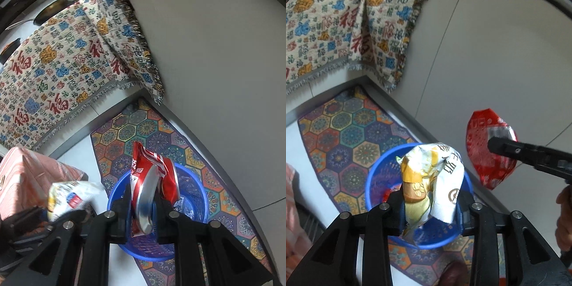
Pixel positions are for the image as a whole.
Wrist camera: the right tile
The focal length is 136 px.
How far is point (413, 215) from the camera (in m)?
0.083
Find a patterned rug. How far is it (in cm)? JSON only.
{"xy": [347, 132], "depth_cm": 56.1}
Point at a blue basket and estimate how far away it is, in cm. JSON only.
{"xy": [370, 176], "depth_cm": 26.5}
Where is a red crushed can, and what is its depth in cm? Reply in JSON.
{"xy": [484, 154], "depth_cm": 16.9}
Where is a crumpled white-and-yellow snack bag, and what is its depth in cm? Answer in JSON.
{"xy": [431, 176], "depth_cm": 9.5}
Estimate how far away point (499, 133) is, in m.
0.152
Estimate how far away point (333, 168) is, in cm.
45.0
